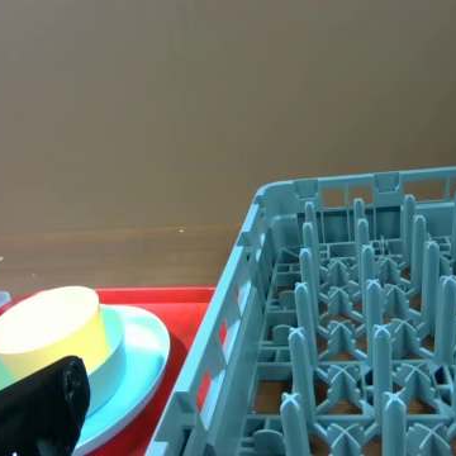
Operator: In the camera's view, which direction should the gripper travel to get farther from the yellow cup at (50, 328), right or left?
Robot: Right
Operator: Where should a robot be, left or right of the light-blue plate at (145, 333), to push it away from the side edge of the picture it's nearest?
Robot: Left
